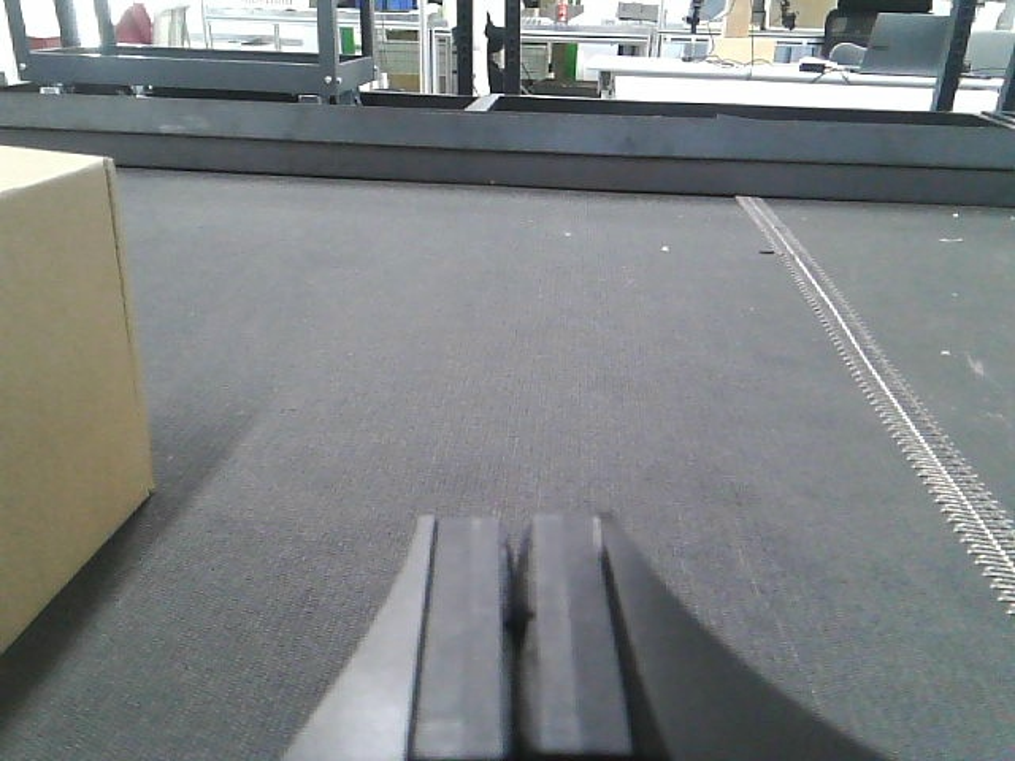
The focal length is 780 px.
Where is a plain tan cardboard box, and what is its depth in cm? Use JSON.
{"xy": [75, 444], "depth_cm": 30.2}
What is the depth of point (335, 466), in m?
0.379
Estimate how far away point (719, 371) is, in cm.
48.8
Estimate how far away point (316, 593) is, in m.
0.300
